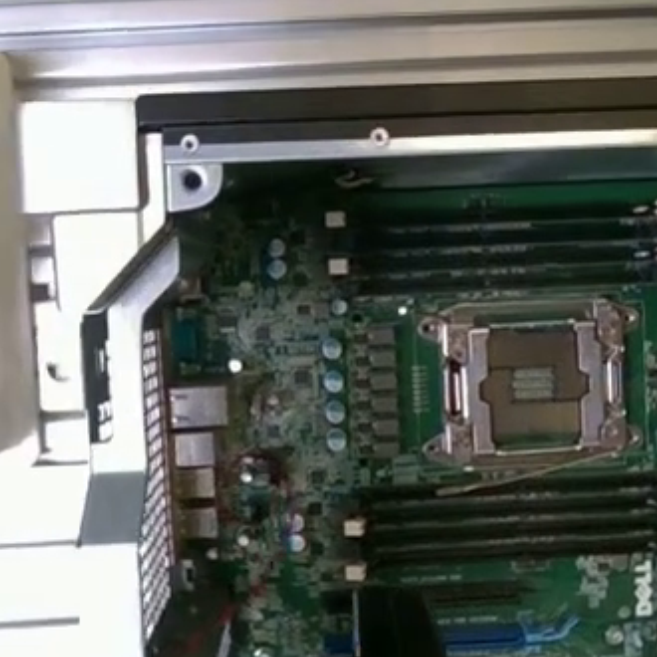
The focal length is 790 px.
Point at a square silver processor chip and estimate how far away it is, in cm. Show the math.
Position in the image: (530, 371)
Opposite edges: (442, 386), (621, 380)
Size in the image = √((621 − 442)² + (386 − 380)²) = 179 px
Physical size ≈ 8.3 cm
Distance from the camera = focal length × physical size ÷ size in the image = 790 × 8.3 ÷ 179 = 36.6 cm
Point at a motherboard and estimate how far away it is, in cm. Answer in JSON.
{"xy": [486, 397], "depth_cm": 36.2}
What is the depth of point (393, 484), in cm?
36.3
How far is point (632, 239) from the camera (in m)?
0.36
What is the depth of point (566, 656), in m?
0.37
